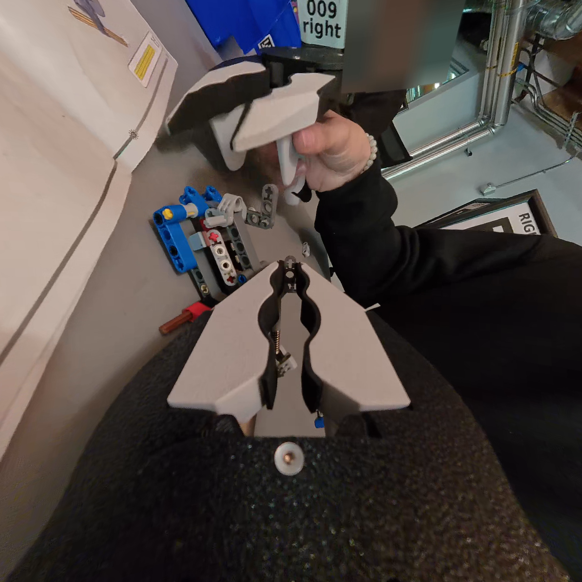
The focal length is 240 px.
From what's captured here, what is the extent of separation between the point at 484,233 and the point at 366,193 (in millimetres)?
232

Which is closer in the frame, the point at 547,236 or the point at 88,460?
the point at 88,460

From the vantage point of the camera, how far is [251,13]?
235 millimetres

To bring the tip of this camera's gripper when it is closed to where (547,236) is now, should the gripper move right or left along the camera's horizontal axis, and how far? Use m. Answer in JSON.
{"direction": "right", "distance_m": 0.371}

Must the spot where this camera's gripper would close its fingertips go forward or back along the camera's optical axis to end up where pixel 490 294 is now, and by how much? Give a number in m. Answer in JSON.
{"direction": "forward", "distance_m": 0.165}

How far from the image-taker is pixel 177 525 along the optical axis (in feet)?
0.136

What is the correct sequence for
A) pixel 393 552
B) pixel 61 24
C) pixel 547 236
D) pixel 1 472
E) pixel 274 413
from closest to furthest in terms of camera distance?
pixel 393 552
pixel 1 472
pixel 61 24
pixel 274 413
pixel 547 236

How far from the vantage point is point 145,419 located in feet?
0.199

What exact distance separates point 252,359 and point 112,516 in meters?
0.043

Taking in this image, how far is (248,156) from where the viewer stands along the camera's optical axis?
0.264m

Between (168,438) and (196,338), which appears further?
(196,338)

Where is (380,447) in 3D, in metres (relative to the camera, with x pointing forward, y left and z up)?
(0.052, -0.019, -0.033)

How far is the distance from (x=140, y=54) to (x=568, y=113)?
179.45 inches

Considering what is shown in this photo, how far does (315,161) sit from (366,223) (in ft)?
0.379

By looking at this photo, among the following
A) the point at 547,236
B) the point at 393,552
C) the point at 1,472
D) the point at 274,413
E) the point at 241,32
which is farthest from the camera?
the point at 547,236

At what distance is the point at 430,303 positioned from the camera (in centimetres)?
35.1

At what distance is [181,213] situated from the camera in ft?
0.390

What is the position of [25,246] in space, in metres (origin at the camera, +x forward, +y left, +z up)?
(0.070, 0.076, 0.013)

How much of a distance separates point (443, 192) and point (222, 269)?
388.7 centimetres

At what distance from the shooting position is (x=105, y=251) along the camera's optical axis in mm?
101

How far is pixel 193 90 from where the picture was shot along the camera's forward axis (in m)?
0.137

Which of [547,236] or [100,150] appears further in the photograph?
[547,236]

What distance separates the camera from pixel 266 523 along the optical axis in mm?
42

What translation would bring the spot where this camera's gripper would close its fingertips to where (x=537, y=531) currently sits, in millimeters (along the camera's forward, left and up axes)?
(42, -196, -206)

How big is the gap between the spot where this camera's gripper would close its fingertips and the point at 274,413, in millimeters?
104

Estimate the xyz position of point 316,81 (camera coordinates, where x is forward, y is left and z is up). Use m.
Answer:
(0.151, -0.016, 0.130)

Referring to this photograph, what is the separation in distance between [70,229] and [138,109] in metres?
0.085
